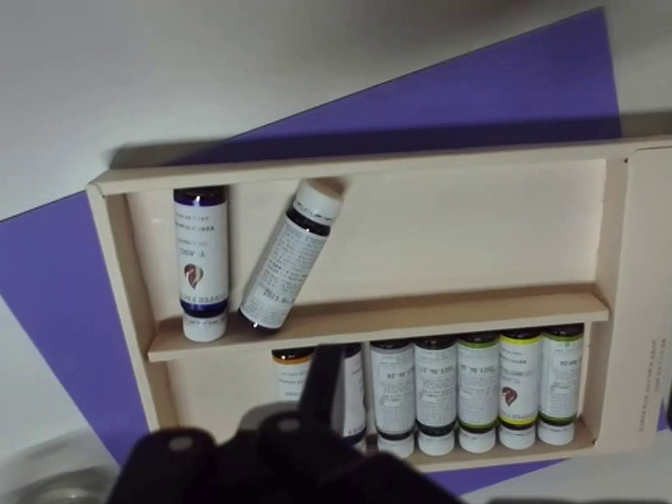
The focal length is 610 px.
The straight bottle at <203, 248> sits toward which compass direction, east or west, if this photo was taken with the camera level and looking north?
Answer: west
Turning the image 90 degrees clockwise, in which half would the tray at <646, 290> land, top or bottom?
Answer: bottom
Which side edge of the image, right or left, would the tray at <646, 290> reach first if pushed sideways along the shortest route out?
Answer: right
